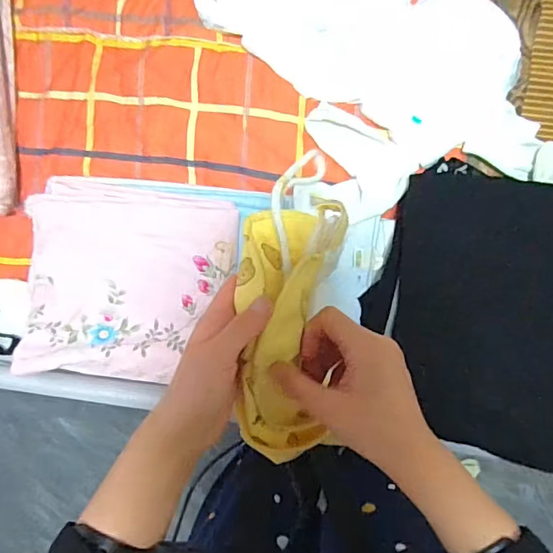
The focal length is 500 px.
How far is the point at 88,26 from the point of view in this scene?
27.25 inches

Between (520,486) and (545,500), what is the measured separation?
0.061m

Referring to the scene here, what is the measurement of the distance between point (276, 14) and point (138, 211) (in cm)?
30.9

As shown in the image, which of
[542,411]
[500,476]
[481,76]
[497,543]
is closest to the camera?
[497,543]

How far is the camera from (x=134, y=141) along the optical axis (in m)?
0.695

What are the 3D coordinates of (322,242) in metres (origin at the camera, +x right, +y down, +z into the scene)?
(0.037, -0.027, 0.403)

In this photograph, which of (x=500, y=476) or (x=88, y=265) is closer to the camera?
(x=88, y=265)

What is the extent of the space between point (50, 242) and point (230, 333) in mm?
424

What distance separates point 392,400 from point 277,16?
20.69 inches

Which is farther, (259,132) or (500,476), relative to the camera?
(500,476)

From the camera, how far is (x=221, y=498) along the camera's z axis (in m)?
0.597

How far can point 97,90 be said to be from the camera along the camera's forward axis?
0.690 metres

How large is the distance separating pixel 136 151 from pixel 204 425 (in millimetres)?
479

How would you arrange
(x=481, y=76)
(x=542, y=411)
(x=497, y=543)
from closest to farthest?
(x=497, y=543)
(x=542, y=411)
(x=481, y=76)

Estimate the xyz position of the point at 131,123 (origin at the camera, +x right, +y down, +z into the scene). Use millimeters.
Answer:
(-200, -211, 691)

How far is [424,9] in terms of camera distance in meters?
0.620

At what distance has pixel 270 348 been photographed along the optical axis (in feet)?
1.161

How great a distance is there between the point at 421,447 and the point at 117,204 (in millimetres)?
488

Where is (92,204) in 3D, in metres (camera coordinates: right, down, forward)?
(-0.237, -0.093, 0.645)

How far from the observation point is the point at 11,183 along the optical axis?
27.46 inches

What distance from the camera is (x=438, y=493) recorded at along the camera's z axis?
0.313 metres

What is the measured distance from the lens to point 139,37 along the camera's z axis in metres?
0.681

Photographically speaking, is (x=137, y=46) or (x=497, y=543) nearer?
(x=497, y=543)
